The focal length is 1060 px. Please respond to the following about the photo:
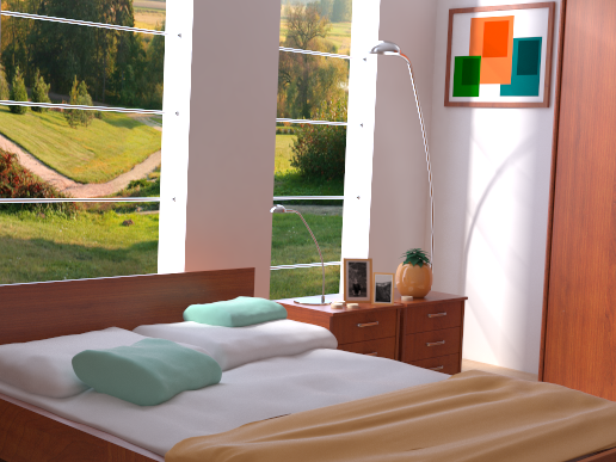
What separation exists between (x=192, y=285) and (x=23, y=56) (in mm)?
2588

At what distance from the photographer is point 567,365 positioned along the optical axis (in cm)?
464

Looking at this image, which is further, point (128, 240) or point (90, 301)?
point (128, 240)

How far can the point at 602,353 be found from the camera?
14.8 feet

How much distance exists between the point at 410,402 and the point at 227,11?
86.0 inches

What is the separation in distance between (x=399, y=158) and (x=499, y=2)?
0.94 metres

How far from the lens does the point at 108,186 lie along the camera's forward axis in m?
6.65

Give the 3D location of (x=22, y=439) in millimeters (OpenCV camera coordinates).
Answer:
(-858, 627, 3199)

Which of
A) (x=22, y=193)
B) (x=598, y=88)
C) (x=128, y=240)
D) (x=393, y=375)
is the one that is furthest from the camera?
(x=128, y=240)

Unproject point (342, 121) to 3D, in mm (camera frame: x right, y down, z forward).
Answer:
(237, -764, 7359)

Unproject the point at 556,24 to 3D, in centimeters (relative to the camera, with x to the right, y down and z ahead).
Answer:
(122, -101, 515)

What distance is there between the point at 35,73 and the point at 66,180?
0.67 metres

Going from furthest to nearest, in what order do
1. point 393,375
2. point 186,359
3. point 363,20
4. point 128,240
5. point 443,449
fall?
point 128,240 > point 363,20 > point 393,375 > point 186,359 > point 443,449

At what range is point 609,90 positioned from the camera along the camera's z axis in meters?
4.46

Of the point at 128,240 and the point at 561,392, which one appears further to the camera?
the point at 128,240

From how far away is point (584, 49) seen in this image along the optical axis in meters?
4.54

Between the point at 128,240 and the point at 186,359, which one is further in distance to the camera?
the point at 128,240

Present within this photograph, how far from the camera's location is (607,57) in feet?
14.6

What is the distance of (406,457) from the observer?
2.65 m

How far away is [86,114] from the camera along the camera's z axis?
6528 mm

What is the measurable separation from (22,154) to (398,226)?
7.62 ft

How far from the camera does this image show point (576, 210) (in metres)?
4.59

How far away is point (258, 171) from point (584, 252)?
1.50 metres
